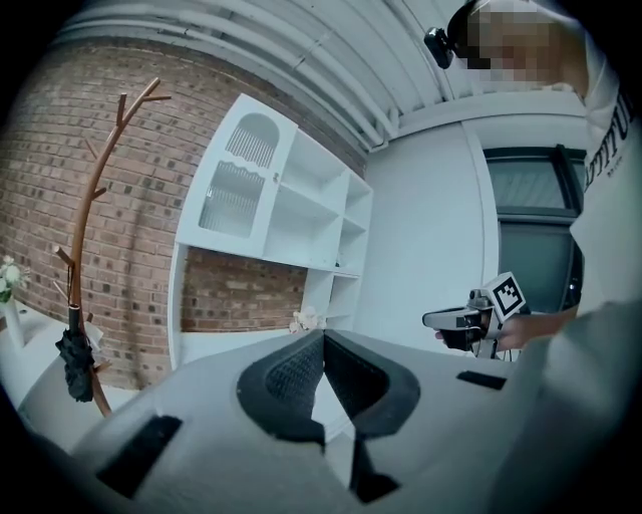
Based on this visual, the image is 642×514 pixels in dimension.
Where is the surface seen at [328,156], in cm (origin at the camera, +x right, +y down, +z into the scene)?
(3.2, -56.8, 76.0)

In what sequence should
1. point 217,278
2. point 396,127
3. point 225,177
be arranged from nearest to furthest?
point 225,177
point 217,278
point 396,127

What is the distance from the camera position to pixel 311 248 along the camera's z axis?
960 mm

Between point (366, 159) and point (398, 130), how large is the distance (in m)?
0.48

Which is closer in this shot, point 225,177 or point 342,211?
point 225,177

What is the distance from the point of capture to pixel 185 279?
0.59m

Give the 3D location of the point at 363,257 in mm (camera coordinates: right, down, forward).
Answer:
(279, 4, 1015)

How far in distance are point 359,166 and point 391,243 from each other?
0.93 metres

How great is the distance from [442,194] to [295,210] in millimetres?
1113

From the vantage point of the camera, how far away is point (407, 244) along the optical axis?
3.601 ft

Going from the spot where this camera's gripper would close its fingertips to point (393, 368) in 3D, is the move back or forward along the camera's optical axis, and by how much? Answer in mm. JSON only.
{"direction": "back", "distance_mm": 55}

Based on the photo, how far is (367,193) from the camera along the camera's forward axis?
1.06 m

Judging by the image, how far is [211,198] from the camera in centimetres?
41.1

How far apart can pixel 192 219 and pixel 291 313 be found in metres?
0.84

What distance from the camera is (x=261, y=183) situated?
0.52 meters

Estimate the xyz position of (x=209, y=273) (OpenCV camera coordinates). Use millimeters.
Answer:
(-579, 85, 666)

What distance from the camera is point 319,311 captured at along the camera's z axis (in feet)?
2.75

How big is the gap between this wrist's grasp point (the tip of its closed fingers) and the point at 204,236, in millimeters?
495

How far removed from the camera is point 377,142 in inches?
46.68

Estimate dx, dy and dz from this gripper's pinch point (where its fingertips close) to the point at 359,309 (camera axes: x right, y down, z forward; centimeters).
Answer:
(31.9, 41.6, 117.5)

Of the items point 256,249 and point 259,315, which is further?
point 259,315

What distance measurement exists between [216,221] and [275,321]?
0.75 metres

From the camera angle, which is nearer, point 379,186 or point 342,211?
point 342,211

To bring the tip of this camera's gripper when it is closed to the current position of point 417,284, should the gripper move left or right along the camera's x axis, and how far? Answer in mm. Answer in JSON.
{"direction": "right", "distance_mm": 682}

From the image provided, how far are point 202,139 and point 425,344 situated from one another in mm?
1856

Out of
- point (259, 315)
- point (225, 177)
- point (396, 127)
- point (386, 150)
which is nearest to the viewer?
point (225, 177)

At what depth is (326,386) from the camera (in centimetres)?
54.5
